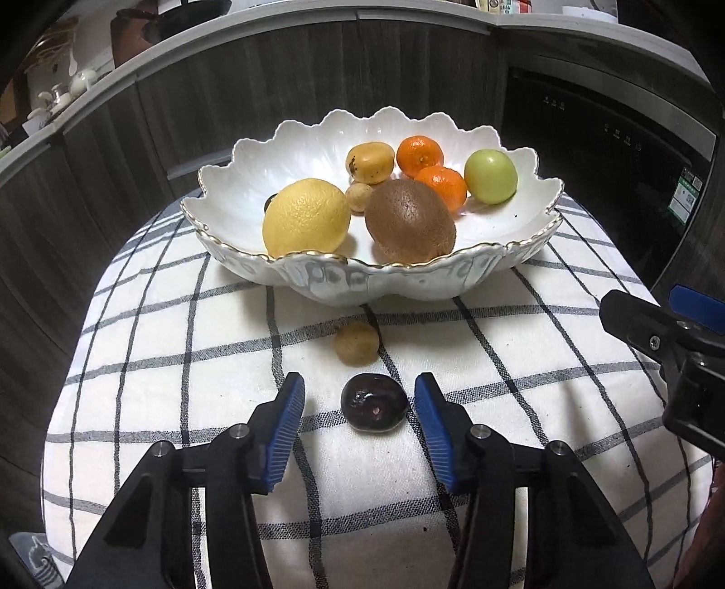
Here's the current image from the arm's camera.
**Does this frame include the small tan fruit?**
yes

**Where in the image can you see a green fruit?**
x=490, y=176

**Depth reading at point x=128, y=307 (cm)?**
18.5 centimeters

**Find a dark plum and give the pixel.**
x=374, y=404

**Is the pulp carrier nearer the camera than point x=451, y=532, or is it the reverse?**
not in the image

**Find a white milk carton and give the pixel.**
not visible

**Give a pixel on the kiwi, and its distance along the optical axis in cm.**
x=410, y=222, 14.8 centimeters

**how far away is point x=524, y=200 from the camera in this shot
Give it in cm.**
18.0 centimeters

